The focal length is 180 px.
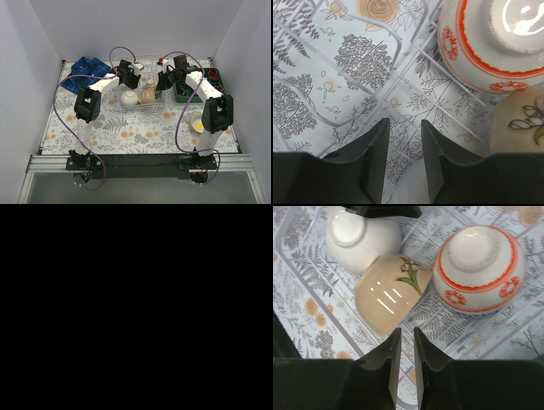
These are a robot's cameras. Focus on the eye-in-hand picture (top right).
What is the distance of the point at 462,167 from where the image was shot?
0.04 meters

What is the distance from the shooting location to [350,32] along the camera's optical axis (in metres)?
0.18

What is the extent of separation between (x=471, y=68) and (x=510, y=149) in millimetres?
66

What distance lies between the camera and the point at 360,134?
198 millimetres

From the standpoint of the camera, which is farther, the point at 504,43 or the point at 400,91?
the point at 400,91

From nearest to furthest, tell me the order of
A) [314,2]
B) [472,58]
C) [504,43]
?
[504,43] < [472,58] < [314,2]

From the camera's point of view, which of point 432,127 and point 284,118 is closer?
point 432,127

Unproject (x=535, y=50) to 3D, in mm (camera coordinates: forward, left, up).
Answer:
(102, -74, 30)

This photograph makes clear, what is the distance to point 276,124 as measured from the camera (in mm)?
190

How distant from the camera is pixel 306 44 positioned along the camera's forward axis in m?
0.18

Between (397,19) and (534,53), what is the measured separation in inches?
5.16

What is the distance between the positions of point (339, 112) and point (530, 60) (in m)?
0.18

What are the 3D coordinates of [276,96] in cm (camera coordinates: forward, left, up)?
(18.6, 14.1, 0.6)

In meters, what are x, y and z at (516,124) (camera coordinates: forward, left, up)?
(0.129, -0.079, -0.017)

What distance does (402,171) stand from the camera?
20.8 centimetres

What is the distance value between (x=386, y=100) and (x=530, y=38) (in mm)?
138

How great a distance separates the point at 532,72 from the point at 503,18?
45 millimetres

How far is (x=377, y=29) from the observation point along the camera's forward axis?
18.5 cm

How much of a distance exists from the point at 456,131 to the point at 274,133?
20.3 cm

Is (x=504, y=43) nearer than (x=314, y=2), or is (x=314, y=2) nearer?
(x=504, y=43)

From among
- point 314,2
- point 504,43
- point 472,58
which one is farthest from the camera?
point 314,2

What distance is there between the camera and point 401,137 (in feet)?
0.66

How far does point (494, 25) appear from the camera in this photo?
10.4 centimetres
